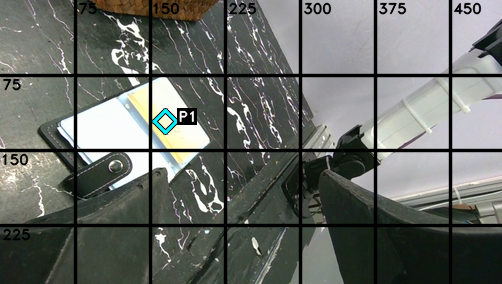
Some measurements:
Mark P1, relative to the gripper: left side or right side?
left
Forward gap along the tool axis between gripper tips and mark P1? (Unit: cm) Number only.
11.5
